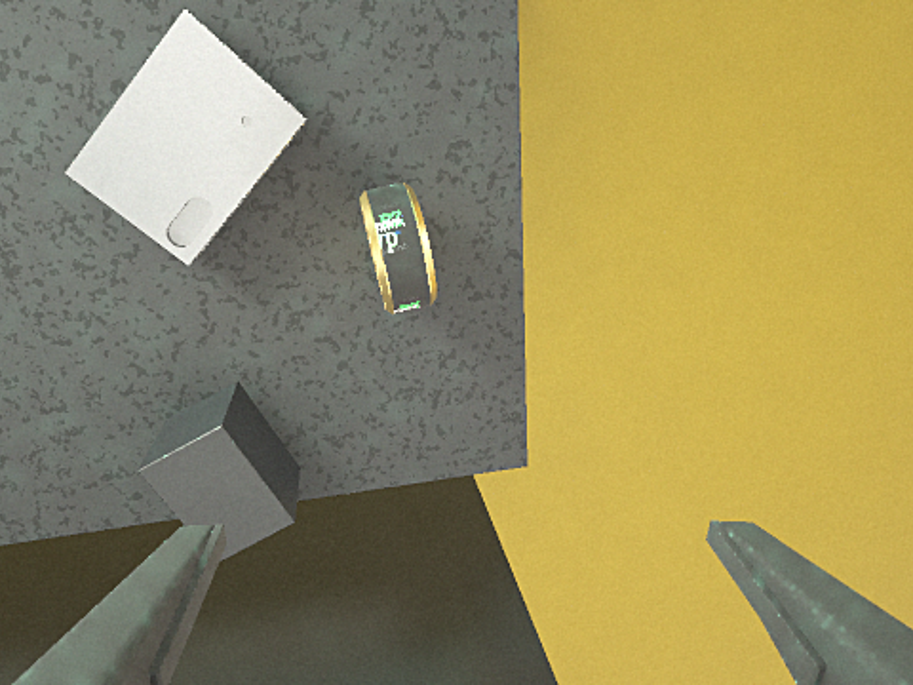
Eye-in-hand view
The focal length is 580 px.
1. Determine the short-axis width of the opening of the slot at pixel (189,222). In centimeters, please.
1.8 cm
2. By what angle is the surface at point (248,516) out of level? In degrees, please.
0°
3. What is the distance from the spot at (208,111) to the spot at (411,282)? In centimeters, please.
16.8 cm
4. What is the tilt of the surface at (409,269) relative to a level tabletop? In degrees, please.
7°
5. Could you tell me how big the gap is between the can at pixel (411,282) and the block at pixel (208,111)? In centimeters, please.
5.7 cm
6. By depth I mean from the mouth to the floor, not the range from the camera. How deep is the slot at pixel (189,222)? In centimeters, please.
0.6 cm
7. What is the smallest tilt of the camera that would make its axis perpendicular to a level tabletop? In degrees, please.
23°
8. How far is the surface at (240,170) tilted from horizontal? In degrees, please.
0°
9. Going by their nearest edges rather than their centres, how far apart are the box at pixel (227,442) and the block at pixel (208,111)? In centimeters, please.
10.0 cm
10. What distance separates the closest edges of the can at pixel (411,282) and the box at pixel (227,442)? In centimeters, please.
13.3 cm
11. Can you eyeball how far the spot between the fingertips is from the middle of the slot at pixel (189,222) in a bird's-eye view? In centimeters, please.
11.8 cm
